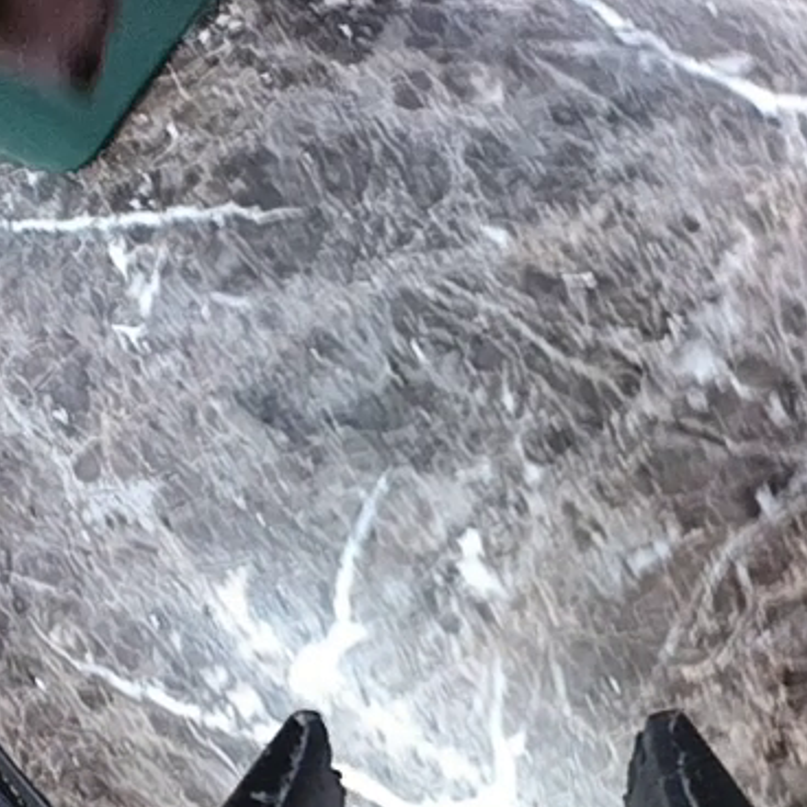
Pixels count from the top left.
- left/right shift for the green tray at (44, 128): Left 17.7 cm.
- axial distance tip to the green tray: 23.0 cm.
